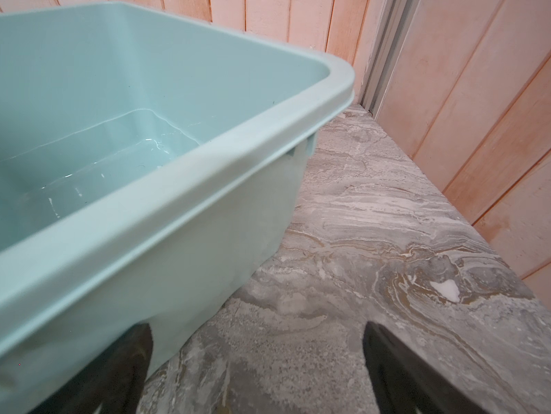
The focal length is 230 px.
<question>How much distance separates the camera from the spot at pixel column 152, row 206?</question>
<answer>approx. 59 mm</answer>
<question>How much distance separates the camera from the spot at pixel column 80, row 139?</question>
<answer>approx. 249 mm</answer>
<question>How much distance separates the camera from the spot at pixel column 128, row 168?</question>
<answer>approx. 269 mm</answer>
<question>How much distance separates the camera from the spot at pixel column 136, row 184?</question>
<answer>approx. 62 mm</answer>
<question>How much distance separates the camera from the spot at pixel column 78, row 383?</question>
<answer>approx. 60 mm</answer>
